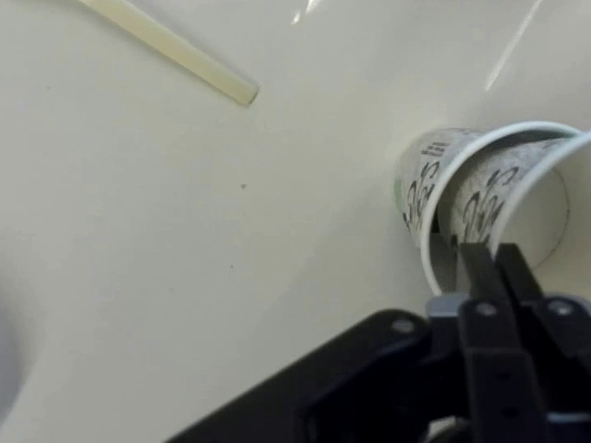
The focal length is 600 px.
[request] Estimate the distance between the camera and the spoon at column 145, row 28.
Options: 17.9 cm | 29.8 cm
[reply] 29.8 cm
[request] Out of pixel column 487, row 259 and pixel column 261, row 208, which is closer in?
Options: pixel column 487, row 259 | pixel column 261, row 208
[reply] pixel column 487, row 259
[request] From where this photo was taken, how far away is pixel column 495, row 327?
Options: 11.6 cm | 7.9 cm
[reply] 11.6 cm
